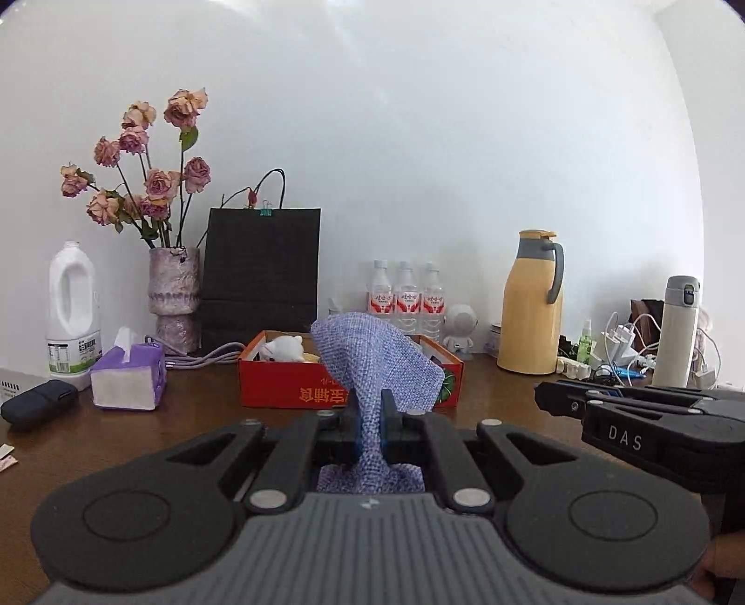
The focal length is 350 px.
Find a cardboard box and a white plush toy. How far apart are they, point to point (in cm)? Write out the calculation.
Cardboard box: at (267, 383), depth ~ 45.8 cm
White plush toy: at (285, 347), depth ~ 46.0 cm
Gap in the image plane ~ 5.6 cm
Depth gap = 46.0 - 45.8 = 0.2 cm
Straight-line distance = sqrt(gap in the image plane**2 + depth gap**2) = sqrt(5.6**2 + 0.2**2) = 5.6 cm
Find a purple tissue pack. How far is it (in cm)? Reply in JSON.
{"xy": [135, 383], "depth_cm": 38.2}
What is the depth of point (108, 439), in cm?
30.1
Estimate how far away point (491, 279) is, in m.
0.877
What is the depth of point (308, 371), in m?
0.463
